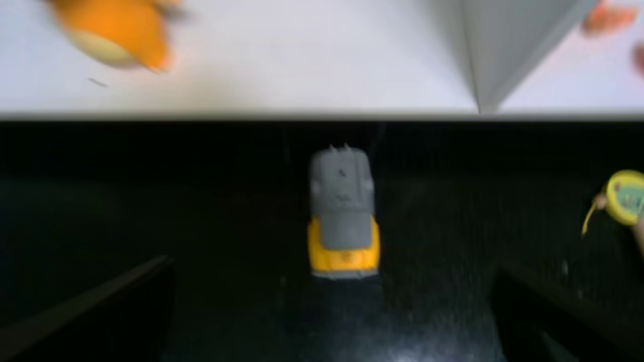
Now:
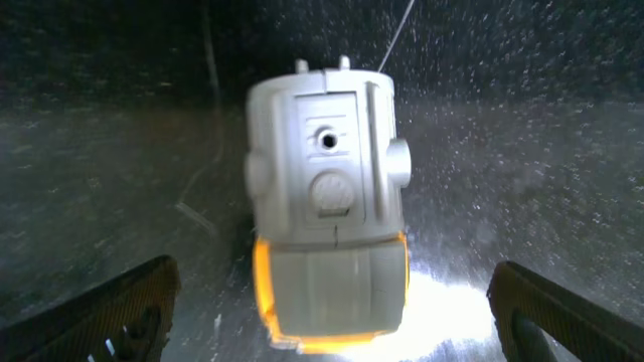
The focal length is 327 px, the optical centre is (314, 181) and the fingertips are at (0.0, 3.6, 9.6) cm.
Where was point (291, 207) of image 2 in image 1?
[329, 196]
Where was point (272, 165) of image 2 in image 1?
[321, 182]
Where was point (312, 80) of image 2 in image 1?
[335, 152]
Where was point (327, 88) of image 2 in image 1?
[341, 158]
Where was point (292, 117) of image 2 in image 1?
[328, 165]
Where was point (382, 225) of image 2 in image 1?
[361, 204]
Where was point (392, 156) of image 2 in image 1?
[364, 180]
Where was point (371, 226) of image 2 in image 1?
[358, 204]
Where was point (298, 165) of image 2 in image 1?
[332, 182]
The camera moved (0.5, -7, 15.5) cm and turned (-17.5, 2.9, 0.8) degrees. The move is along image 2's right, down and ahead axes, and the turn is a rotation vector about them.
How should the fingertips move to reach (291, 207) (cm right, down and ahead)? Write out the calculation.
Match in image 1: (329, 196)
Lens distortion: small
Without the rotation = (329, 196) rotated by (17.5, -2.9, -0.8) degrees = (312, 94)
Shift in y = 94 − 207 = -113 px
Pixels from centre = 94 − 181 = -87 px
Depth = (focal length × move down − pixels from centre × move ahead) / shift = (327 × (-7) − (-87) × 15.5) / (-113) = (-2289 − (-1348.5)) / (-113) = -940.5 / (-113) = 8.3 cm
Right of the camera = (x − centre x) × depth / focal length = (291 − 314) × 8.3 / 327 = -0.6 cm
Down from the camera = (y − centre y) × depth / focal length = (207 − 181) × 8.3 / 327 = 0.7 cm
Offset = (right, down, depth) − fingertips = (-0.6, 0.7, 8.3) − (0.0, 3.6, 9.6) = (-0.6, -2.9, -1.3) cm
Between the fingers? no
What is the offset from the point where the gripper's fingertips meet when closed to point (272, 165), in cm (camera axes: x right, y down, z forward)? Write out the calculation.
Match in image 1: (321, 182)
Lens distortion: small
Without the rotation = (321, 182) rotated by (17.5, -2.9, -0.8) degrees = (304, 79)
Shift in y = 79 − 165 = -86 px
Pixels from centre = 79 − 181 = -102 px
Depth = (focal length × move down − pixels from centre × move ahead) / shift = (327 × (-7) − (-102) × 15.5) / (-86) = (-2289 − (-1581)) / (-86) = -708 / (-86) = 8.2 cm
Right of the camera = (x − centre x) × depth / focal length = (272 − 314) × 8.2 / 327 = -1.1 cm
Down from the camera = (y − centre y) × depth / focal length = (165 − 181) × 8.2 / 327 = -0.4 cm
Offset = (right, down, depth) − fingertips = (-1.1, -0.4, 8.2) − (0.0, 3.6, 9.6) = (-1.1, -4.0, -1.4) cm
Between the fingers? no
